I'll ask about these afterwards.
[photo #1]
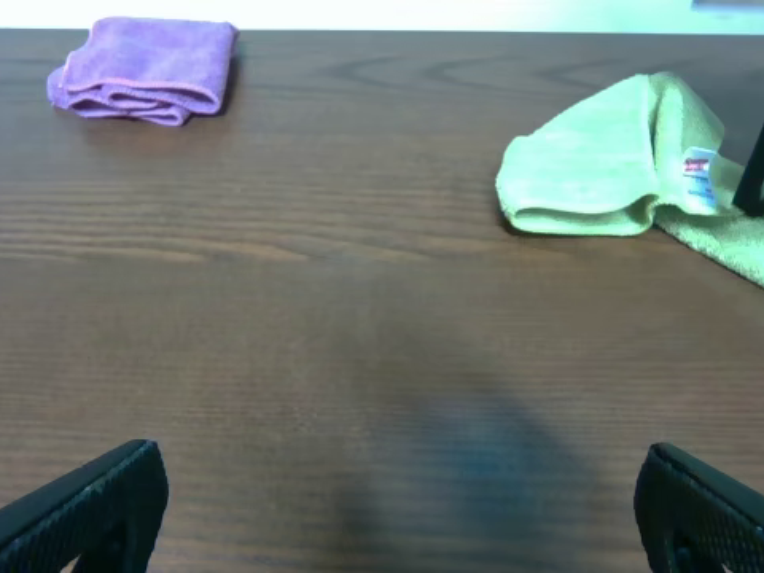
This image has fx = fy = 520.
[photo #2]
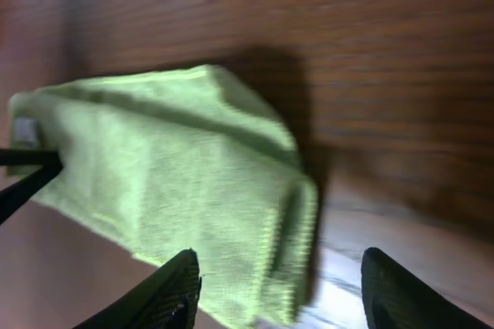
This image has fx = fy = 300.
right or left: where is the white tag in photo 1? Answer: Right
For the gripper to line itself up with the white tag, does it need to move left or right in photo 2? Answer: Left
